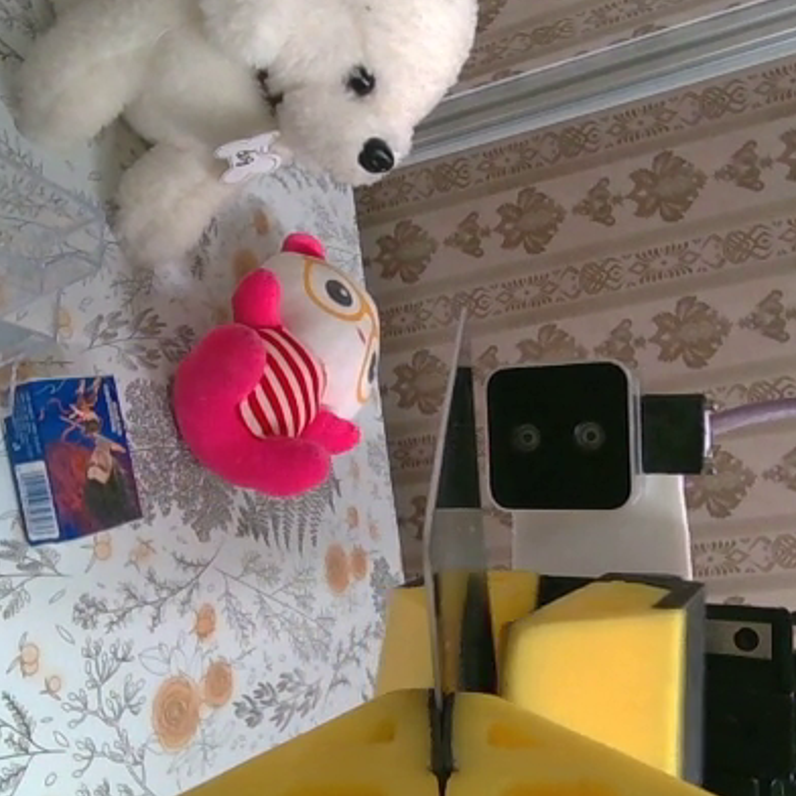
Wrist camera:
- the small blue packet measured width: 52 mm
